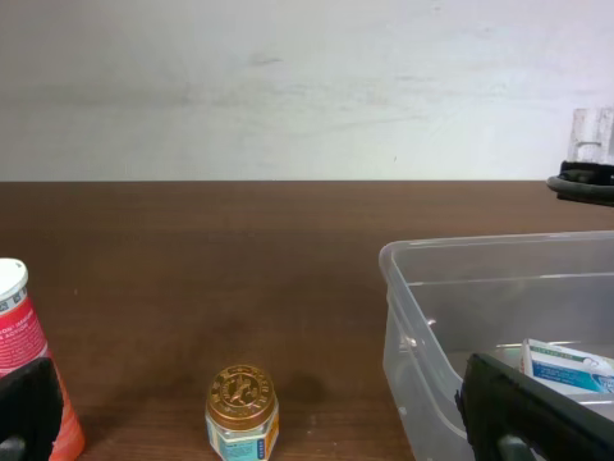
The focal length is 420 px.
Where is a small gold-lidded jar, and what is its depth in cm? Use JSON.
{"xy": [242, 401], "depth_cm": 23.7}
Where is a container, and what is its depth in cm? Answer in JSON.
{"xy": [486, 292], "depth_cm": 31.5}
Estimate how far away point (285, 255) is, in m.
0.461
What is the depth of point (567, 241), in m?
0.289
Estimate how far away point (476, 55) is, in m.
0.541
